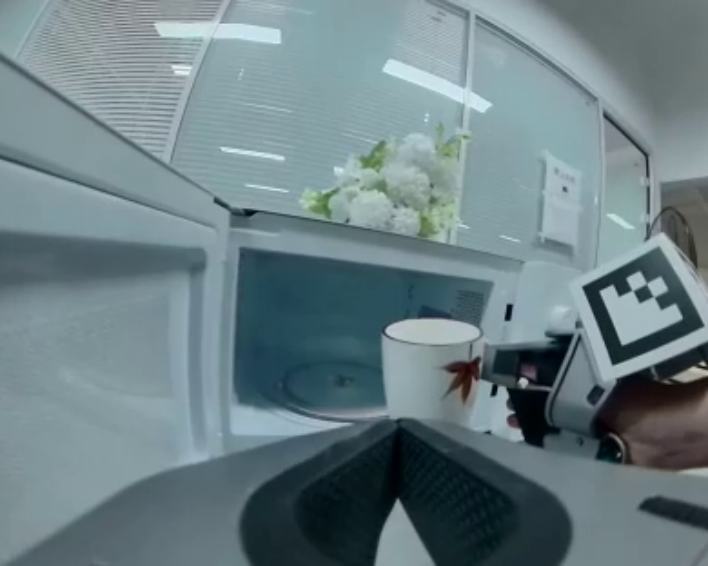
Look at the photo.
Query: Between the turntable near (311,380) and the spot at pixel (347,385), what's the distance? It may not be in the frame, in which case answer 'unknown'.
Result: 5.2 centimetres
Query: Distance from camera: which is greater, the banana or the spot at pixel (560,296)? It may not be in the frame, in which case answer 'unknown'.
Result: unknown
